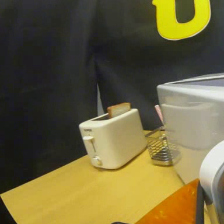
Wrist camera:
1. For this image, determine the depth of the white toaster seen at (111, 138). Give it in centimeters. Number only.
55.6
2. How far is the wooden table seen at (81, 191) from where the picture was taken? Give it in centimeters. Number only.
50.1
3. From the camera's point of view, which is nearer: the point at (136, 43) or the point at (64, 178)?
point at (64, 178)
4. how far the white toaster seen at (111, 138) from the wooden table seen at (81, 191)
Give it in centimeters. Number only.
20.0
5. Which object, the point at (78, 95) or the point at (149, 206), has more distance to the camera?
point at (78, 95)
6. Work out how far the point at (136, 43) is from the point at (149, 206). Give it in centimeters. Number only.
79.3
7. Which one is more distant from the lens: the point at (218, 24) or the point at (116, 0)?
point at (116, 0)
